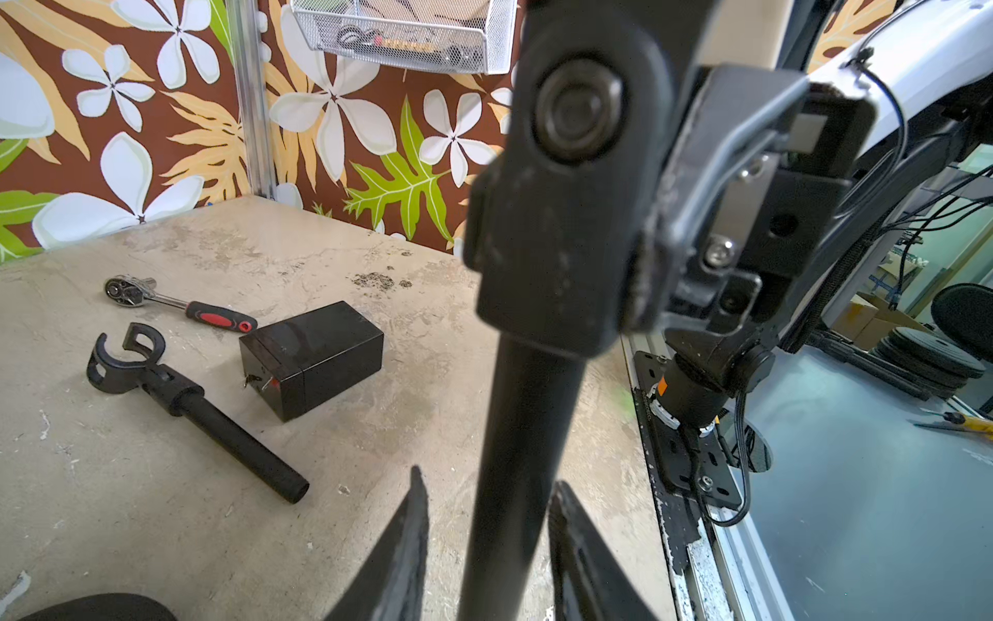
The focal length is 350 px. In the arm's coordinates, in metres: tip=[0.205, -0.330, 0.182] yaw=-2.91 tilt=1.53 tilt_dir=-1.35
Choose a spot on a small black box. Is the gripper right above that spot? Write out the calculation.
Small black box: at (312, 354)
Going straight down, the gripper lands: below the picture
Offset right in the picture: about -0.136 m
Offset up in the picture: about 0.183 m
Picture right, in the arm's axes = (cos(yaw), sin(yaw)) = (cos(-2.91), sin(-2.91)) = (-0.973, -0.230)
Picture up, in the arm's axes = (-sin(yaw), cos(yaw)) = (0.230, -0.973)
Move = offset right * picture right + offset up * picture up = -0.136 * (-0.973, -0.230) + 0.183 * (0.230, -0.973) = (0.174, -0.147) m
Goal = tip + move = (0.205, -0.330) + (0.174, -0.147) = (0.379, -0.477) m
Length of the move = sqrt(0.174^2 + (-0.147)^2) = 0.228 m
Lined up (within 0.02 m)? 0.228 >= 0.02, so no
